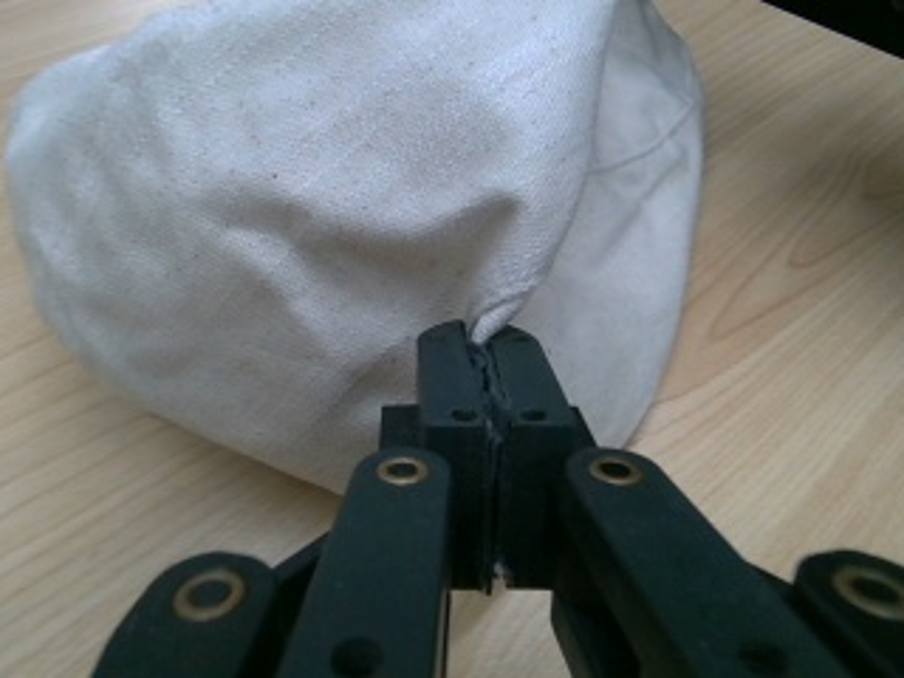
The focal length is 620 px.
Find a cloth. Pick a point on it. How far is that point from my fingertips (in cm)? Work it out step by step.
Where the fingertips would meet: pixel (464, 350), depth ≈ 11.2 cm
Cloth: pixel (314, 176), depth ≈ 10.8 cm
Forward = object depth - fingertip depth = 10.8 - 11.2 = -0.4 cm
Right of the fingertips ≈ -2.7 cm
Down from the fingertips ≈ -3.1 cm
Total distance = √(forward² + right² + down²) = √((-0.4)² + (-2.7)² + (-3.1)²) = 4.1 cm
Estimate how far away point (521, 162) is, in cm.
9.7
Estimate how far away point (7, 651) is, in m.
0.133
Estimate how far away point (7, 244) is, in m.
0.208
